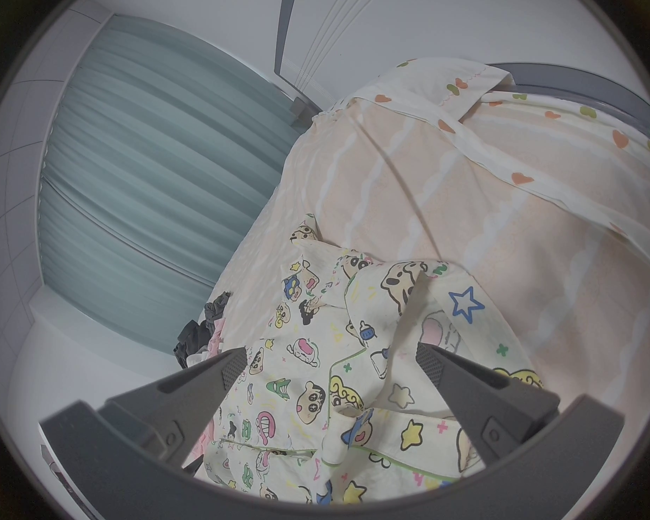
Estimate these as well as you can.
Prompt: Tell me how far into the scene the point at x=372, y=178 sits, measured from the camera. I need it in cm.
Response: About 19.6 cm.

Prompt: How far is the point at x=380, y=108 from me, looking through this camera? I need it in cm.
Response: About 19.8 cm.

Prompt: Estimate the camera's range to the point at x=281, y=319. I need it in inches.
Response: About 11.9 in.

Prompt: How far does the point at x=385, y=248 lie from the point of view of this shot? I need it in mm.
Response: About 184 mm.

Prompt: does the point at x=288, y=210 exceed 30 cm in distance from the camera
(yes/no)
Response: Yes.

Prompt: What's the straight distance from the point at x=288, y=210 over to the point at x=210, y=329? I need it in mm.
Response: About 622 mm.

